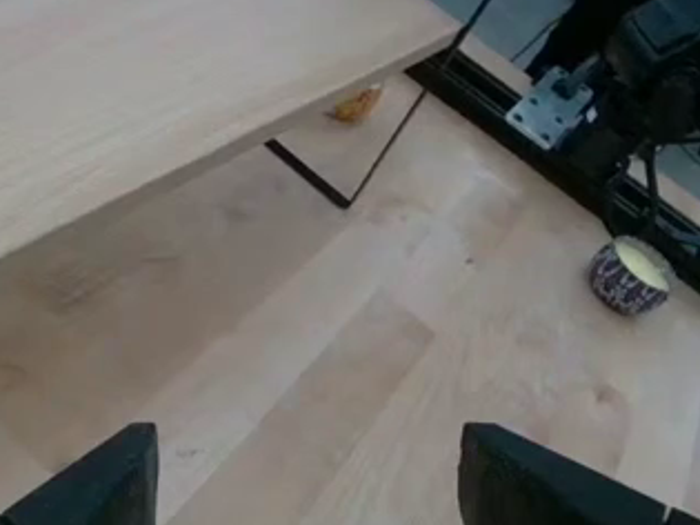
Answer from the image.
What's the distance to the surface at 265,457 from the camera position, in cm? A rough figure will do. Its depth is about 36 cm.
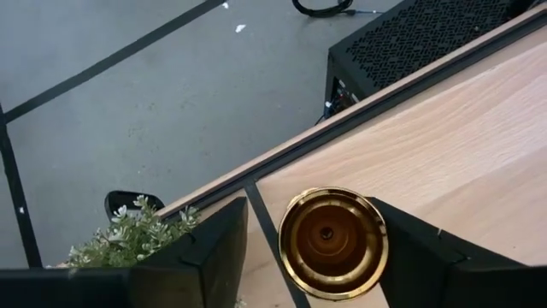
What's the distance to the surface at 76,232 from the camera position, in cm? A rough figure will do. Its depth is about 138 cm.
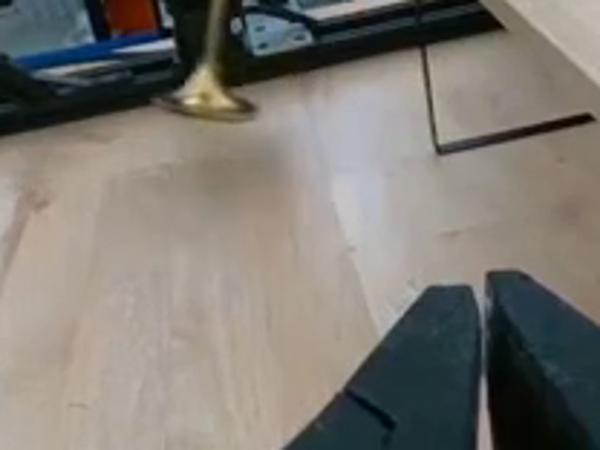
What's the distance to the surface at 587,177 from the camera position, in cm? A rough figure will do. Its depth is about 51 cm.
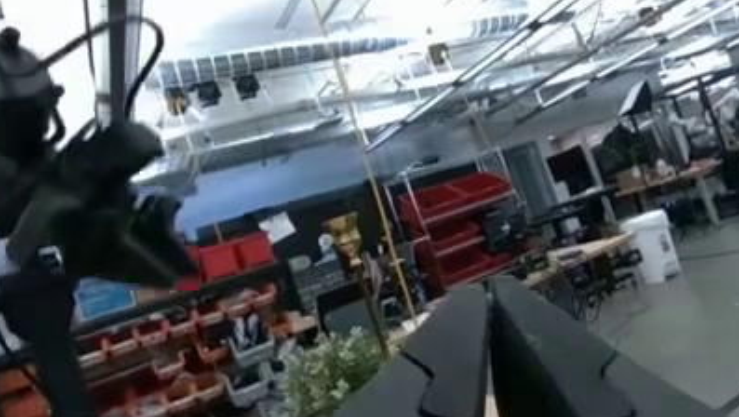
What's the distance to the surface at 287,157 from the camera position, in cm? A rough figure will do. Its depth is about 529 cm.
